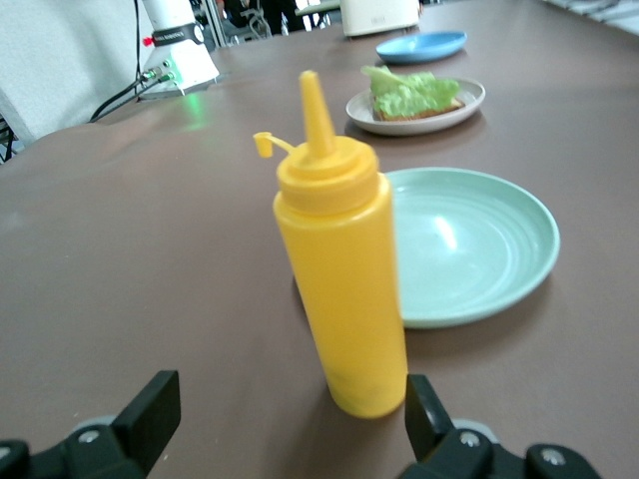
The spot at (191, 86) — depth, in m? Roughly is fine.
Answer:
1.04 meters.
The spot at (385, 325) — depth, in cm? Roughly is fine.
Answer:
18 centimeters.
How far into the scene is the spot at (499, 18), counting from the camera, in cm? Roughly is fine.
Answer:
106 centimeters.
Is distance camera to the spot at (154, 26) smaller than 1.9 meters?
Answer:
Yes.
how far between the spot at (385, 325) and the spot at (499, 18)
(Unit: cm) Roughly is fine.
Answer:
119 centimeters.
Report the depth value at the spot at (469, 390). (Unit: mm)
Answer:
219 millimeters.
